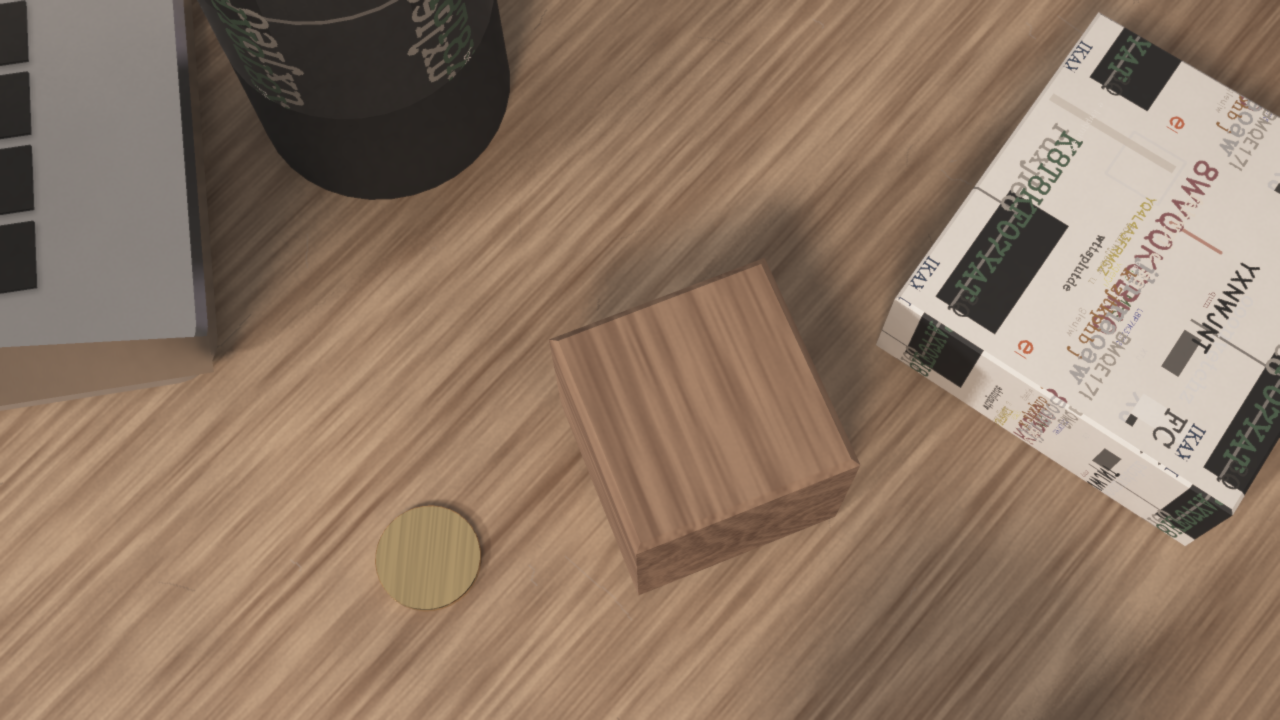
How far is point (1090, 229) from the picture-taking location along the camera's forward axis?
0.32m

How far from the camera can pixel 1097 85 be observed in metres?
0.33

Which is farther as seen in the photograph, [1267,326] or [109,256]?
[109,256]

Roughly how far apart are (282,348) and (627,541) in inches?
3.95

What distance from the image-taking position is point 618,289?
350mm

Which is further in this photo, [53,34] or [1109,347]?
[53,34]

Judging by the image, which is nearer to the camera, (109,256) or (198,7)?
(109,256)

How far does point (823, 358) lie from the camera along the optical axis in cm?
34.4

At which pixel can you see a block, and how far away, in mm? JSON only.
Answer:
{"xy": [703, 425], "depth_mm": 292}

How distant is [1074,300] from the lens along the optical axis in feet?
1.04

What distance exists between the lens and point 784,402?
29.3cm

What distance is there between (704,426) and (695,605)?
2.07 inches

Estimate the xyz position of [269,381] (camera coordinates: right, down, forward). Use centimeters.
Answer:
(-8.3, 0.5, 34.4)

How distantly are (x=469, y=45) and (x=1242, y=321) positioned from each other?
169 mm

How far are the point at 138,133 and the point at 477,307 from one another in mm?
87

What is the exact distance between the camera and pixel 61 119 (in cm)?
35.2

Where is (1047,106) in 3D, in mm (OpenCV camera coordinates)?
(87, -54, 331)

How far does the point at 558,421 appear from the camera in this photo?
1.116 feet
